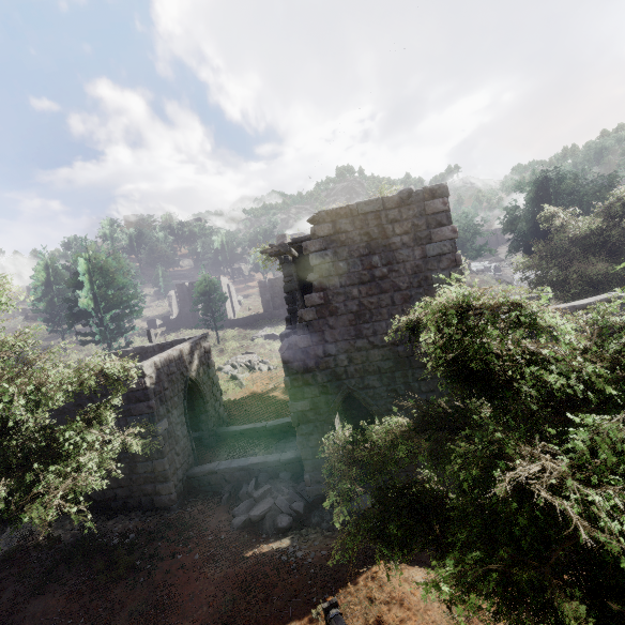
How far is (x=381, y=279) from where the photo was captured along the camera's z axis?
34.8 ft

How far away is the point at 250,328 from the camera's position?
4400 cm

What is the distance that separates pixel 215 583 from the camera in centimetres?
892

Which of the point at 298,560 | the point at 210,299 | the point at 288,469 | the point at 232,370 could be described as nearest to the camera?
the point at 298,560

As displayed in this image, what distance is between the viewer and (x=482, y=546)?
10.5 feet

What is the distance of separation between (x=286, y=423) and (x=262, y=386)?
743cm

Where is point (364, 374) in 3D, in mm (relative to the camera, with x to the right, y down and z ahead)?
(1642, 1952, 11017)

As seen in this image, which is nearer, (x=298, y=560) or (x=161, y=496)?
(x=298, y=560)

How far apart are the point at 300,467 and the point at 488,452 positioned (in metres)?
10.6

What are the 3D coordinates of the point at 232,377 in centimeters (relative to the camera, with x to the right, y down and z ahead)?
(-563, 454, 2414)

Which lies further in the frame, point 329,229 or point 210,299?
point 210,299

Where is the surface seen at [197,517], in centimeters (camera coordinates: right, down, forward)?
(-389, 690, 1170)

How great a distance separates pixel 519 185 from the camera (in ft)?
106

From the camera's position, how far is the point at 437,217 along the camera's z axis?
33.7 ft

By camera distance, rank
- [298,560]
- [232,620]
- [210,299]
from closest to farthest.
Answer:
[232,620], [298,560], [210,299]

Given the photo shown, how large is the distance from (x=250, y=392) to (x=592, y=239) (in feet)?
71.1

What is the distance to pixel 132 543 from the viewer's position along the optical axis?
1056 cm

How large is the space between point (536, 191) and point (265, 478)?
3080 cm

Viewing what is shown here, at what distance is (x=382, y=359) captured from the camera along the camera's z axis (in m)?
10.9

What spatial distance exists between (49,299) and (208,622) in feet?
138

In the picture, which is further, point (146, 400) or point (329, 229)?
point (146, 400)

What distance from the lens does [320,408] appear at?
11.3 meters

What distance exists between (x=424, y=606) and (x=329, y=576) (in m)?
2.32
